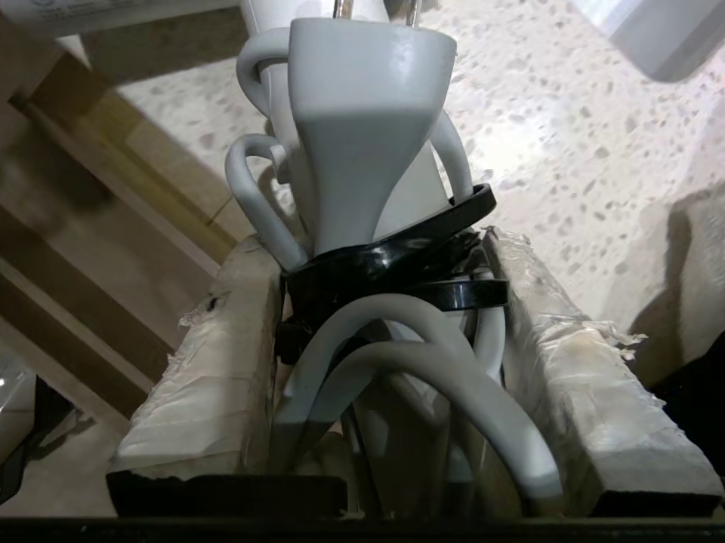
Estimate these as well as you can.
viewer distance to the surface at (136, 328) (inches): 27.0
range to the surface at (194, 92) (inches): 7.0
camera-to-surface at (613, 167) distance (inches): 7.4
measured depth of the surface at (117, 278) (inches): 27.1
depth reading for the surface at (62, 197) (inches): 26.5
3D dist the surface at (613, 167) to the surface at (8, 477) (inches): 38.4
